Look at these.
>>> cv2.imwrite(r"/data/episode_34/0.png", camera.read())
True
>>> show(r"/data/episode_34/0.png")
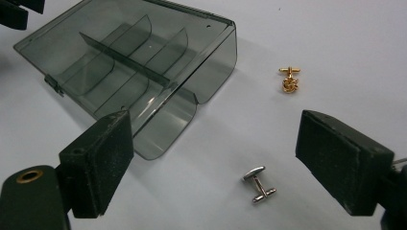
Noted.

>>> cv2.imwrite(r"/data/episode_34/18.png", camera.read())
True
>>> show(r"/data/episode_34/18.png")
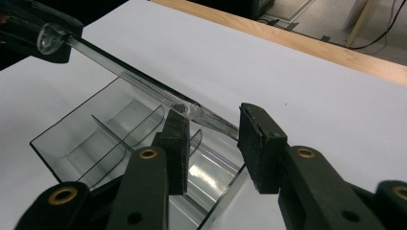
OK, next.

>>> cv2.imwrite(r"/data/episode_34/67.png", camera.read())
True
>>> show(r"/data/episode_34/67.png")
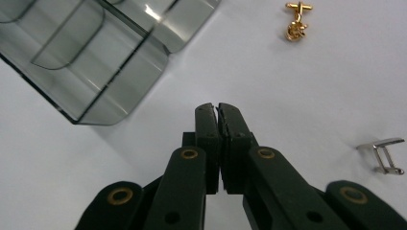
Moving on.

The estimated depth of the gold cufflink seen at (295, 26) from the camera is 132 mm.
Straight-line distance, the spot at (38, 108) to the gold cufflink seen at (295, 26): 190 mm.
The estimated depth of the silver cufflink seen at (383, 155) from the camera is 126 mm.
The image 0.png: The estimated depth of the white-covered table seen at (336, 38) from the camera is 192 mm.
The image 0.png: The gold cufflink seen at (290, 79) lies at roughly 171 mm from the camera.
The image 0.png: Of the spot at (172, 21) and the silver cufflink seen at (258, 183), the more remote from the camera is the spot at (172, 21).
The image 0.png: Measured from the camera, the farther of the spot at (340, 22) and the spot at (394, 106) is the spot at (340, 22).
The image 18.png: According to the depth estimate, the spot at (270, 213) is 184 mm from the camera.
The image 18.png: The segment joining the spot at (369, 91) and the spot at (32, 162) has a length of 415 mm.
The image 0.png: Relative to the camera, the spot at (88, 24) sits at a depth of 245 mm.
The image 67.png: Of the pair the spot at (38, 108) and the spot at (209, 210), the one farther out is the spot at (38, 108).
